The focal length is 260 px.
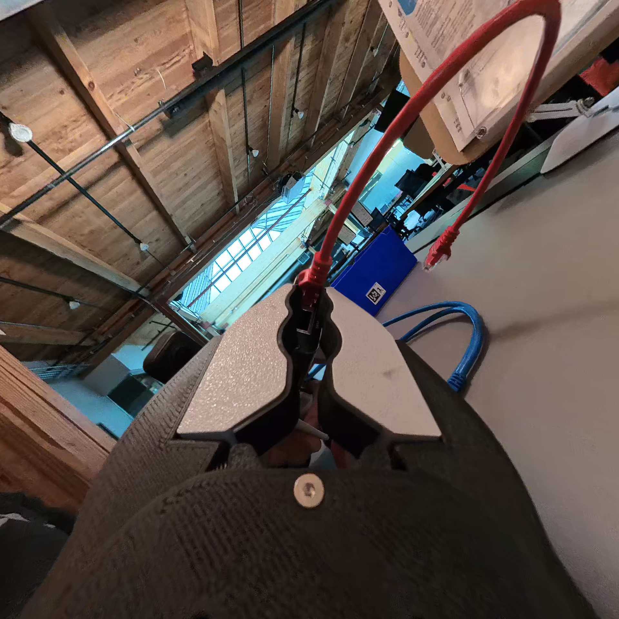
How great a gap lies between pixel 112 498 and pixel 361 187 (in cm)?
12.1

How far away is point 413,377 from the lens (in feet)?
0.259

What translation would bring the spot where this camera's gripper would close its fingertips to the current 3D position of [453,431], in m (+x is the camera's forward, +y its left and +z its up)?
(-0.080, -0.036, -0.038)

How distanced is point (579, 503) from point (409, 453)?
98 millimetres

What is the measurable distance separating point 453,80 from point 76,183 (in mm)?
3699

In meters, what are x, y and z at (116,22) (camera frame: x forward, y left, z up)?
(2.091, 1.556, 2.311)

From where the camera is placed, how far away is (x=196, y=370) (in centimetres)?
8.1

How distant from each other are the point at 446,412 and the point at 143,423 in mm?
79

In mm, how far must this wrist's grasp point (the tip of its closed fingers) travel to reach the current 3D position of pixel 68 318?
5516

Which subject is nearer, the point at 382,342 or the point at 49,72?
the point at 382,342

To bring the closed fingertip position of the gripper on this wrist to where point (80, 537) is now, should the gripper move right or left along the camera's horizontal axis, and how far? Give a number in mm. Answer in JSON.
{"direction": "left", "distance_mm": 42}

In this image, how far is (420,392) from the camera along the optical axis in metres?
0.074

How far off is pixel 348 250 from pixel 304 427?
4.874 m

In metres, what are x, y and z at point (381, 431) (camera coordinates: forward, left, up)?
(0.064, -0.018, -0.030)

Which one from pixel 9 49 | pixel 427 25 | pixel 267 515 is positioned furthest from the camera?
pixel 9 49

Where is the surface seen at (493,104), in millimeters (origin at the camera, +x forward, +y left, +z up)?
(317, -225, 250)

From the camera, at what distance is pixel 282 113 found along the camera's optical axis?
430.0cm

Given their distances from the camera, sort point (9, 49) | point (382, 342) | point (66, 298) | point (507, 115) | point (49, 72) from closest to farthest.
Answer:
point (382, 342), point (507, 115), point (9, 49), point (49, 72), point (66, 298)

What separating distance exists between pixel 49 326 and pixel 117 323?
105.9cm

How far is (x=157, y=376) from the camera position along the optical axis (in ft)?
0.733

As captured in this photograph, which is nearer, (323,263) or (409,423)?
(409,423)

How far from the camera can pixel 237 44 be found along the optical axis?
3.065m

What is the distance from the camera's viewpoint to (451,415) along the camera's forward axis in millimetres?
68

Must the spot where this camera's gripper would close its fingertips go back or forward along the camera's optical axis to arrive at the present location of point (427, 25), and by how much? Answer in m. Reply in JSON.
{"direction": "forward", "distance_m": 0.225}

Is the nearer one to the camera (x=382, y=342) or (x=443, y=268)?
(x=382, y=342)

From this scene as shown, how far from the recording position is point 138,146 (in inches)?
118.82

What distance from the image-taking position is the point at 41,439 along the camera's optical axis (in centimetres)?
61.7
